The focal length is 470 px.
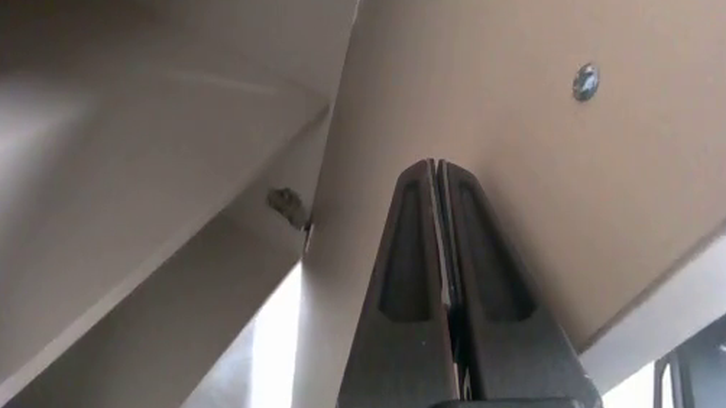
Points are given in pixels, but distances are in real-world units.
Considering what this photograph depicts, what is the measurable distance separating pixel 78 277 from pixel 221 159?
135mm

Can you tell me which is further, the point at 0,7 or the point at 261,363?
the point at 261,363

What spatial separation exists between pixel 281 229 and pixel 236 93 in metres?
0.212

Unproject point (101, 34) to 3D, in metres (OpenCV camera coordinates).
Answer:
(-0.242, -0.159, 0.459)

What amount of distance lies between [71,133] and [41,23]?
15.0 centimetres

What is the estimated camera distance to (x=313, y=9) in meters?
0.423

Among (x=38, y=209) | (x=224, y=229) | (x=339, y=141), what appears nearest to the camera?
(x=38, y=209)

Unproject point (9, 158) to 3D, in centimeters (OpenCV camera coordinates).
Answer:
(-24.3, -3.2, 34.6)

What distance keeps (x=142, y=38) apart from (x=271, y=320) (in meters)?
0.435

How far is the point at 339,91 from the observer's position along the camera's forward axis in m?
0.466

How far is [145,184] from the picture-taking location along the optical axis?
1.181 feet

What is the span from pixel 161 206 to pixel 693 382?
450 millimetres

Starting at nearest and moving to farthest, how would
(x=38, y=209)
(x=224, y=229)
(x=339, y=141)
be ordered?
(x=38, y=209) < (x=339, y=141) < (x=224, y=229)

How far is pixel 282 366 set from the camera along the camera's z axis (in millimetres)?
714

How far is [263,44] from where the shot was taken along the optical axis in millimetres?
465

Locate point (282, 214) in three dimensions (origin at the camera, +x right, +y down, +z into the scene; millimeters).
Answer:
(-97, 13, 595)

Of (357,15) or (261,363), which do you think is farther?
(261,363)

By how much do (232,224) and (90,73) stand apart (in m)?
0.271

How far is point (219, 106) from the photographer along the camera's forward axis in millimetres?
434

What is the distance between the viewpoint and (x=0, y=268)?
29.5 cm

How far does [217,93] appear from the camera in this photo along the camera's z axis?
44.5 centimetres

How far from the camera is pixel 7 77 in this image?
0.396 metres
